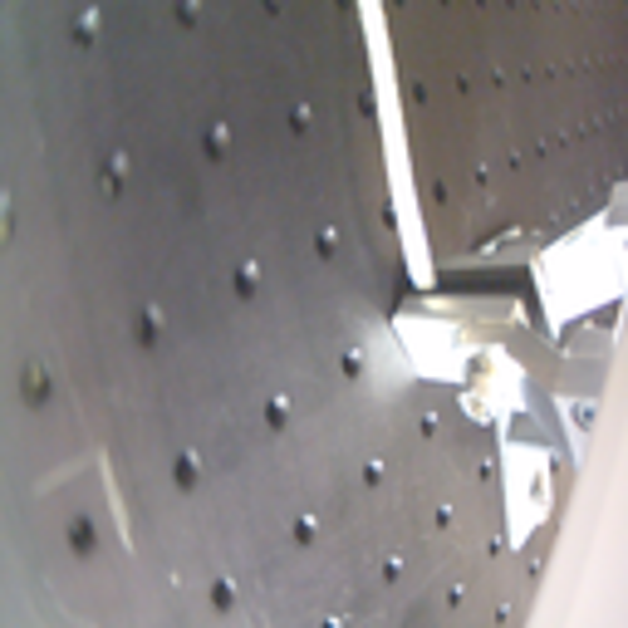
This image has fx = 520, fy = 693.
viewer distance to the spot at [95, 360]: 97 millimeters
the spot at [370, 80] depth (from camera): 142 millimeters
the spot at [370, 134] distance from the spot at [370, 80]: 12 millimeters
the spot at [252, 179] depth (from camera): 119 millimeters
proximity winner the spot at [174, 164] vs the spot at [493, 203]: the spot at [174, 164]
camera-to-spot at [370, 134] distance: 141 millimeters
